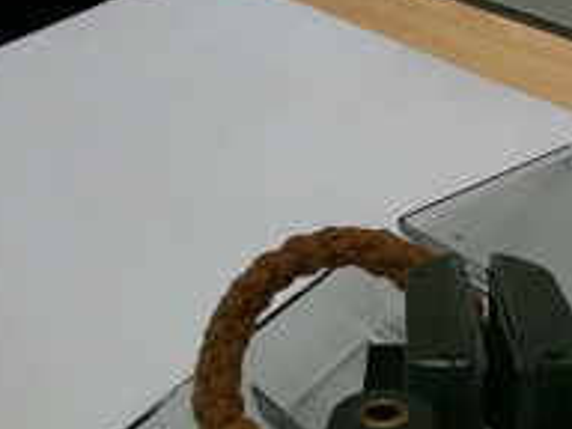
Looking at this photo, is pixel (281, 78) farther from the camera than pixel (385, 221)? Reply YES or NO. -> YES
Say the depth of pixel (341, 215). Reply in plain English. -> The camera is separated from pixel (341, 215) by 28.1 cm.
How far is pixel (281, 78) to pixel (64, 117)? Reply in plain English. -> As the crow flies, pixel (281, 78) to pixel (64, 117) is 11.6 cm.
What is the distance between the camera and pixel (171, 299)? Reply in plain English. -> Along the camera's viewing axis, pixel (171, 299) is 26.3 cm out.
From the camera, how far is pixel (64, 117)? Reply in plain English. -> Looking through the camera, pixel (64, 117) is about 37.8 cm away.
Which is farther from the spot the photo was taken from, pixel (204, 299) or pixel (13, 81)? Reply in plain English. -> Of pixel (204, 299) and pixel (13, 81), the more remote from the camera is pixel (13, 81).
